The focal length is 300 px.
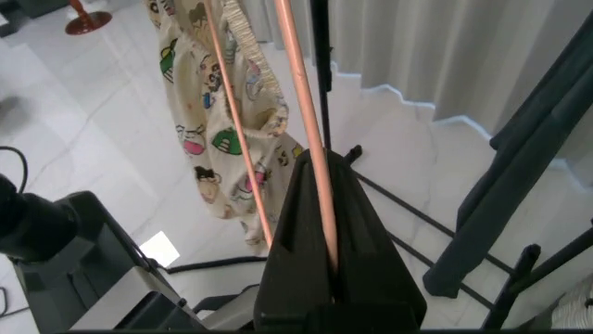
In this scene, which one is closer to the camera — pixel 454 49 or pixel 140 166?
pixel 454 49

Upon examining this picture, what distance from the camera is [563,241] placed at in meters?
0.964

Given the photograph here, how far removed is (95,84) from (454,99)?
6.994 feet

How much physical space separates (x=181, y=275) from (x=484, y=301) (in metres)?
1.009

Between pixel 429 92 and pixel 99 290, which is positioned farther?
pixel 429 92

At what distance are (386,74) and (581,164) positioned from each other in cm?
86.0

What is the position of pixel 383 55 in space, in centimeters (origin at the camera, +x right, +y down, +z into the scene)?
(43.4, -54.4, 144.7)

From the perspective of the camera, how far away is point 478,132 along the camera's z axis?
129.6 centimetres

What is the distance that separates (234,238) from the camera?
1.147m

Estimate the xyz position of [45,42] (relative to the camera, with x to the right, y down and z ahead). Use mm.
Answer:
(-2077, -1046, 2468)

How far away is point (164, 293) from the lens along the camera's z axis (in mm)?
399

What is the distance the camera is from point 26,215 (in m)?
0.398

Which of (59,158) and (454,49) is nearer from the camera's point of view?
(454,49)

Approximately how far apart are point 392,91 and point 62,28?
286.6 centimetres

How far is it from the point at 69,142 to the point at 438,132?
6.276 feet

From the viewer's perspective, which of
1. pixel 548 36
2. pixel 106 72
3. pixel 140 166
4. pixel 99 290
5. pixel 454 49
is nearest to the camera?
pixel 99 290

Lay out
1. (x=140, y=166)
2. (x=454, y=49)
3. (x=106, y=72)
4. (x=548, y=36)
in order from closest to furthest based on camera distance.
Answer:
(x=548, y=36), (x=454, y=49), (x=140, y=166), (x=106, y=72)

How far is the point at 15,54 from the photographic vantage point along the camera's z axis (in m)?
2.427

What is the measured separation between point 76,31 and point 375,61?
2.534 meters

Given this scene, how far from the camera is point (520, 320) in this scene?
2.799ft

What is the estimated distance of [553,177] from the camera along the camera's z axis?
3.635ft

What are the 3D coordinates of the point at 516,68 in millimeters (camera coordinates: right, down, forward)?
(791, -351, 1046)

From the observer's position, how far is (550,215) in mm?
1025
